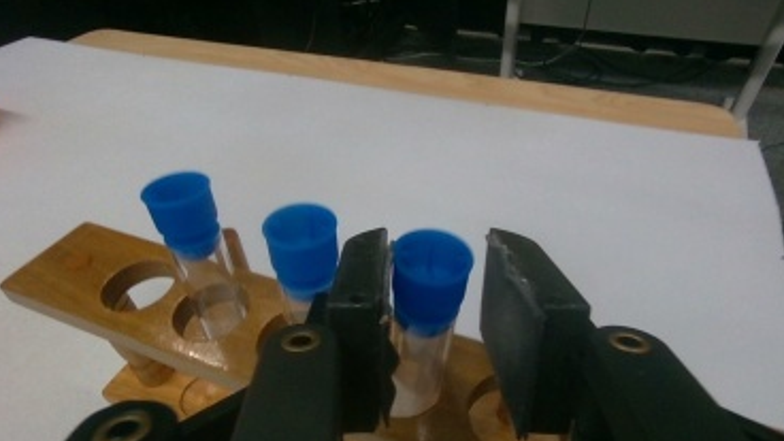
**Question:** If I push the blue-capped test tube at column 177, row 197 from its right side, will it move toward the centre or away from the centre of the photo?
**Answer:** away from the centre

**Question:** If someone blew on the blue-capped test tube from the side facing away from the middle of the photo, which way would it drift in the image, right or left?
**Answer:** right

